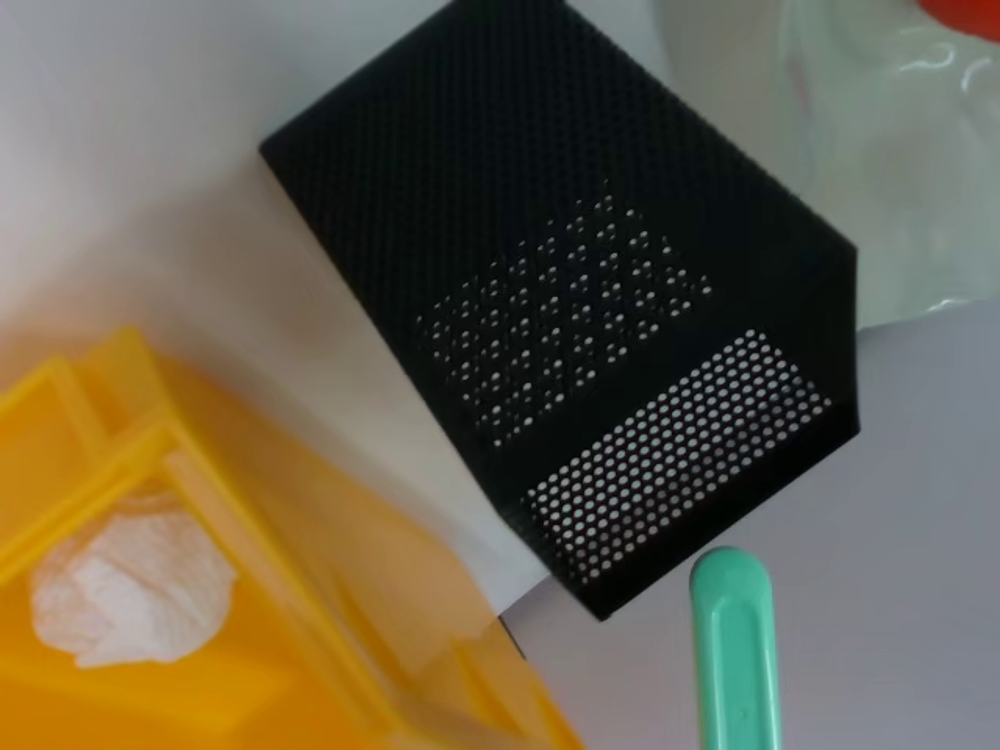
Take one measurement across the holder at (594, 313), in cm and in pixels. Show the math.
True span ≈ 7.1 cm
Edge pixels: (417, 391), (742, 153)
Span in the image = √((742 − 417)² + (391 − 153)²) = 403 px
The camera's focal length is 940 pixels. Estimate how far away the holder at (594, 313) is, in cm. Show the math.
Depth = focal length × true span / span in the image = 940 × 7.1 / 403 = 16.6 cm
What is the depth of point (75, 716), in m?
0.31
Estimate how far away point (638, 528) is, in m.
0.21
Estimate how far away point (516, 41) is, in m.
0.20
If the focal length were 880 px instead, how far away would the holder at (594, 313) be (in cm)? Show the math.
Depth = focal length × true span / span in the image = 880 × 7.1 / 403 = 15.5 cm
